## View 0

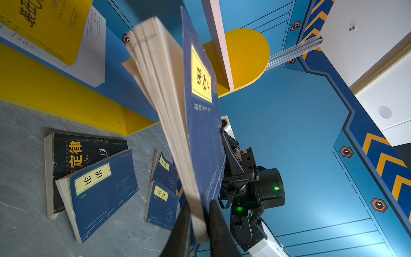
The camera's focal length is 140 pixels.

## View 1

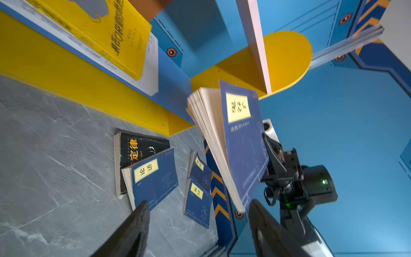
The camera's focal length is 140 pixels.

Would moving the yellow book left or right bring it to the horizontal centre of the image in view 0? Right
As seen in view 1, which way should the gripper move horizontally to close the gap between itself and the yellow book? Left
